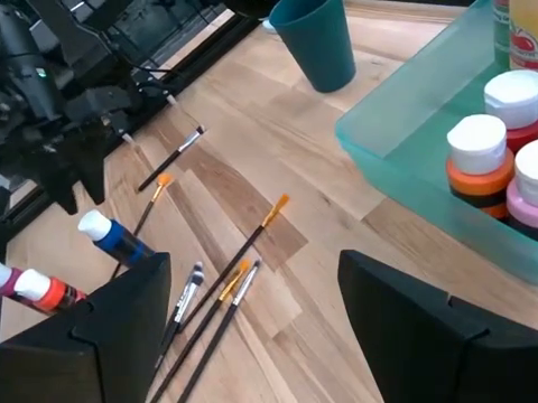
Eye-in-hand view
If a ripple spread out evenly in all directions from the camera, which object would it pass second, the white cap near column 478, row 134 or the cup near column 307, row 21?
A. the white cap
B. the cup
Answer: B
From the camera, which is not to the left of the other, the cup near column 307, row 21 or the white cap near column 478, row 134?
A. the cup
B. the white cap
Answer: B
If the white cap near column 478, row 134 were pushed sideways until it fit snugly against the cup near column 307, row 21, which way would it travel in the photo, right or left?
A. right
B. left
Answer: B
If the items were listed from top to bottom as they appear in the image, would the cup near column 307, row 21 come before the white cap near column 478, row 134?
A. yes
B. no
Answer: A
